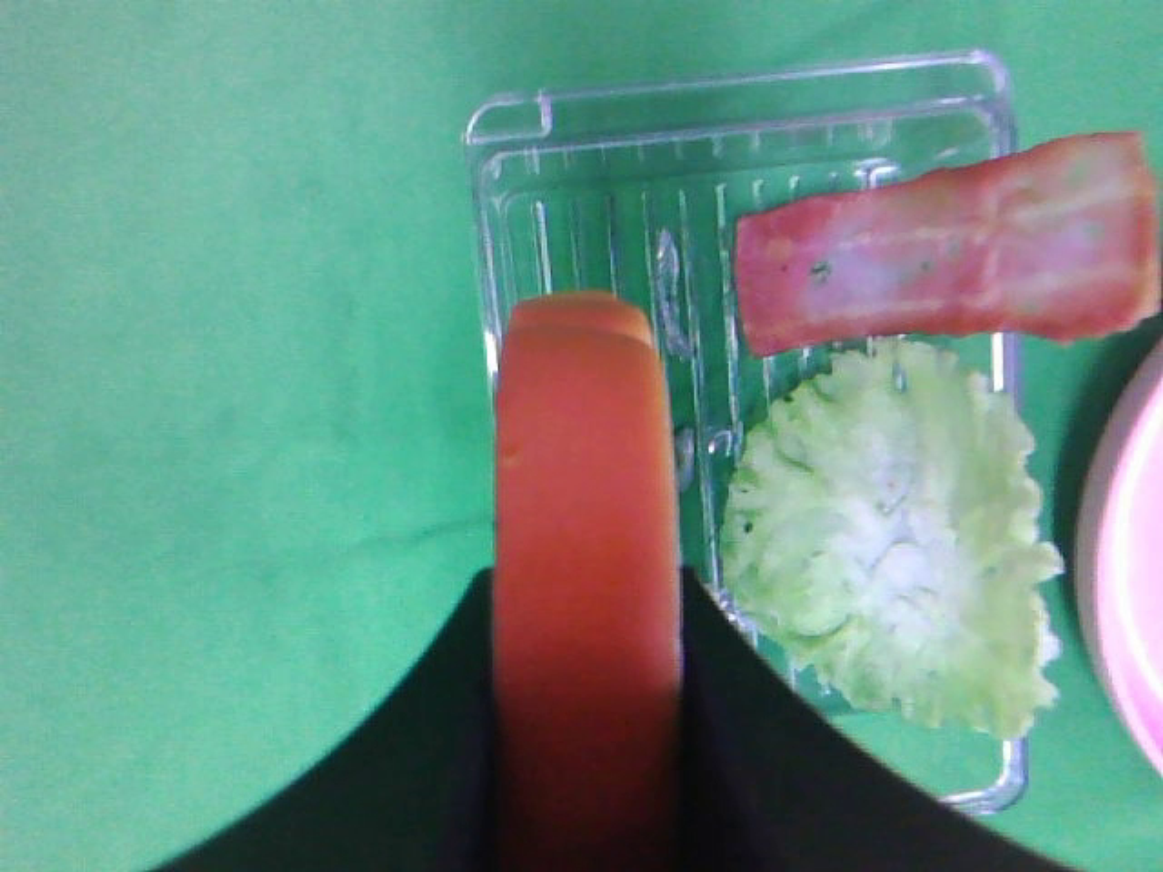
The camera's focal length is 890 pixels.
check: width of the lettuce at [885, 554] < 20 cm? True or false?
True.
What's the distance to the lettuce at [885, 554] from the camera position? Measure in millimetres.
275 mm, roughly.
